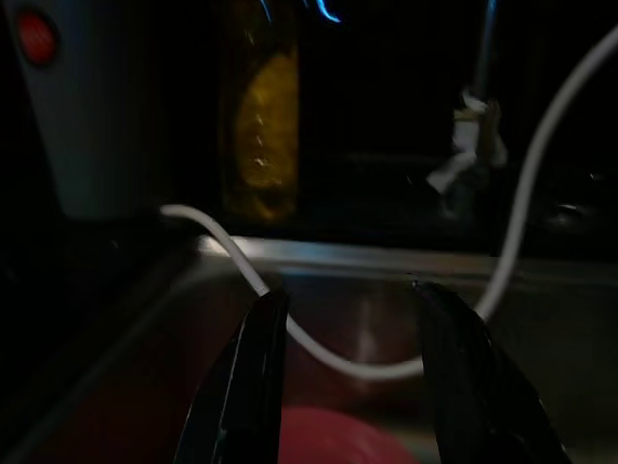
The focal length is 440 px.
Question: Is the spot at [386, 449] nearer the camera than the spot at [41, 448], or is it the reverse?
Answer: The spot at [41, 448] is closer to the camera.

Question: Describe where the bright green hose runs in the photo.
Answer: The hose is white, not green, and it dips in a curve across the sink and rises toward the upper right.

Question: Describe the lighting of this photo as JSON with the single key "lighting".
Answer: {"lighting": "very dim, with much of the scene in deep shadow"}

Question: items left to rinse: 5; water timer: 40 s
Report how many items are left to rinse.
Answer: There are 5 items left to rinse.

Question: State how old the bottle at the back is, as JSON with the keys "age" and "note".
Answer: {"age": null, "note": "The bottle's age can't be told from the photo."}

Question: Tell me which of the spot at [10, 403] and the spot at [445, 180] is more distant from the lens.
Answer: It's the spot at [445, 180].

